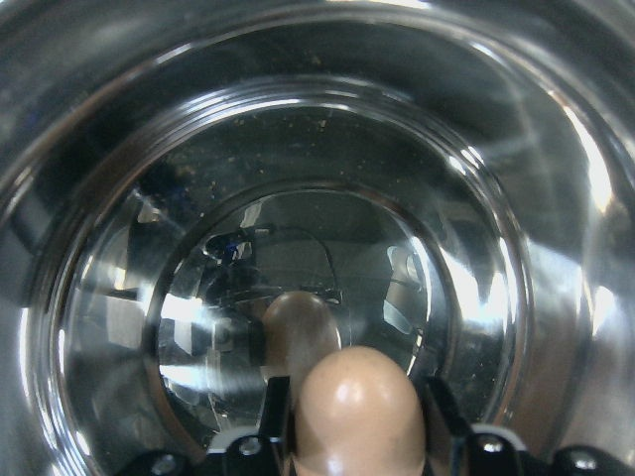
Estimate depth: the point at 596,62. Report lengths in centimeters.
12.2 centimeters.
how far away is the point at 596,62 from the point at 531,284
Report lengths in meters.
0.096 meters.
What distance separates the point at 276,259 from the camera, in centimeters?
19.5 centimeters.
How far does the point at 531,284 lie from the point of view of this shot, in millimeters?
190 millimeters.
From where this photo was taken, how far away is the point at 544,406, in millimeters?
182 millimeters.
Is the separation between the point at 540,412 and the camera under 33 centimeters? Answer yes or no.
Yes.
